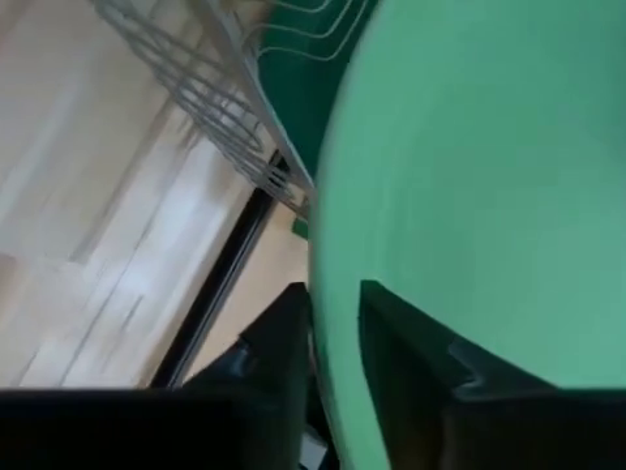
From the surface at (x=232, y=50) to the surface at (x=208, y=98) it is 1.7 in.
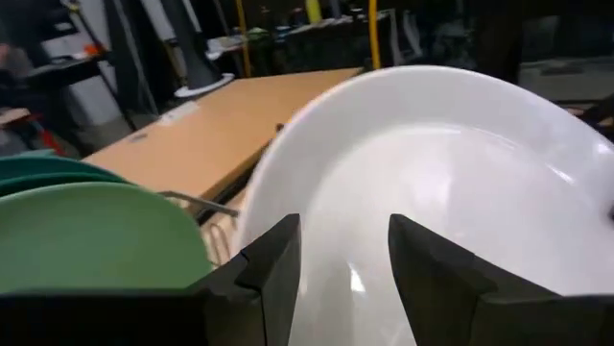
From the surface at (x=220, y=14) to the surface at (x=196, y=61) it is 71.0 in.
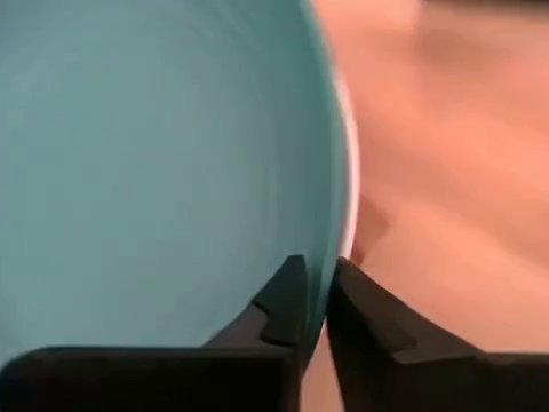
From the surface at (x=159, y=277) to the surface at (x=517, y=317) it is 5.1 in.
